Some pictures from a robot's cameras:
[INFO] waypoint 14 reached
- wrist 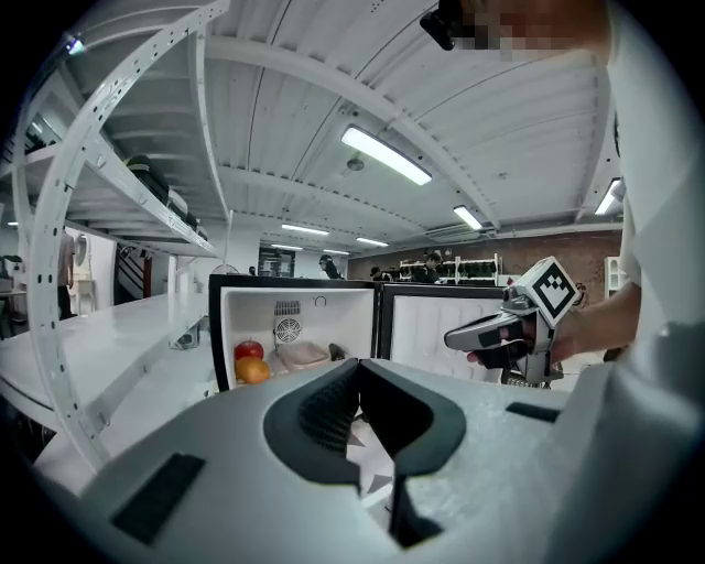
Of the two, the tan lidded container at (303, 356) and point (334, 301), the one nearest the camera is the tan lidded container at (303, 356).
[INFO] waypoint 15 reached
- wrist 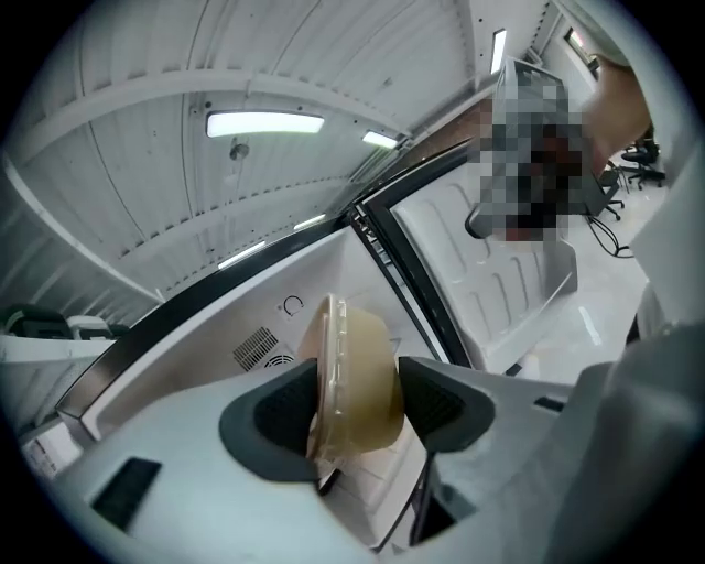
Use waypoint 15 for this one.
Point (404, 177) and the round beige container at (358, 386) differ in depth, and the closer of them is the round beige container at (358, 386).
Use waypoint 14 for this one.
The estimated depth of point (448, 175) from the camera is six feet.
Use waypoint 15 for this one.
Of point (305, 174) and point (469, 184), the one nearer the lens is point (469, 184).
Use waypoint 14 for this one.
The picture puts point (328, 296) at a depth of two feet.
